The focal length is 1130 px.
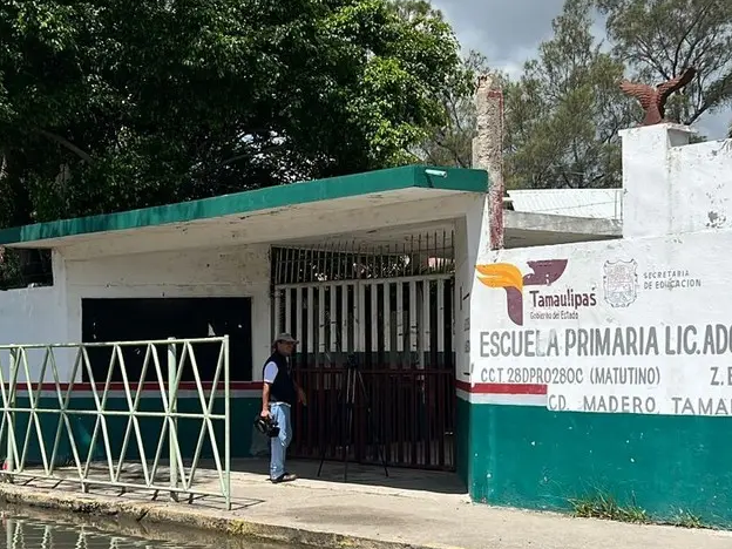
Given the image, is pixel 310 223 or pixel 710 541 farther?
pixel 310 223

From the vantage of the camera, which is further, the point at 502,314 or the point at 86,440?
the point at 86,440

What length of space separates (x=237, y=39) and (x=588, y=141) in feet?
81.0

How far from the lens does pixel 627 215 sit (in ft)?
36.8

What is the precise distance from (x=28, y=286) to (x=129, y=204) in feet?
6.49

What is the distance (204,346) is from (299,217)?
3.92m

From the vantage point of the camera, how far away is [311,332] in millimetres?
15438

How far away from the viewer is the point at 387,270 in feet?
49.7

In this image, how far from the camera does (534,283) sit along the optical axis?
35.3ft

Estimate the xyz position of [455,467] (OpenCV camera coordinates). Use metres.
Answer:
(1.09, 2.36, 13.73)

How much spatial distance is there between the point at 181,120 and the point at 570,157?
24.2 meters

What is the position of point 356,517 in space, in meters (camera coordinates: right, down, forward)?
(-0.09, 2.26, 10.38)

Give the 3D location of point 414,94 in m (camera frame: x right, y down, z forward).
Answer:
(0.74, -2.77, 17.60)

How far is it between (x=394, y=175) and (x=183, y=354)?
110 inches

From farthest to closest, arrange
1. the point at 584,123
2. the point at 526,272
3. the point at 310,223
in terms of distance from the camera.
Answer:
the point at 584,123
the point at 310,223
the point at 526,272

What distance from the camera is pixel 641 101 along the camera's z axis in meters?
12.9

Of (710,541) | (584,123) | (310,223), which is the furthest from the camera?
(584,123)

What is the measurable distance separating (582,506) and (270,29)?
346 inches

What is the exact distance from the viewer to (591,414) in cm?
1025

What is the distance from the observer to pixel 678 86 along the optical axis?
43.2ft

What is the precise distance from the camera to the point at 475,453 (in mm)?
11112

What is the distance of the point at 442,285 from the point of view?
539 inches
